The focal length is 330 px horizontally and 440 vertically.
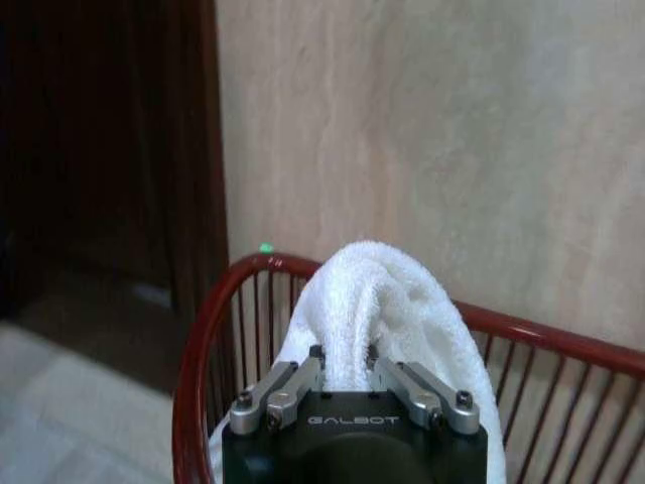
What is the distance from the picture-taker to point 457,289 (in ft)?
0.979

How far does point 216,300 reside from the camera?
11.46 inches

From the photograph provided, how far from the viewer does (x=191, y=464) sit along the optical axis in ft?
0.630
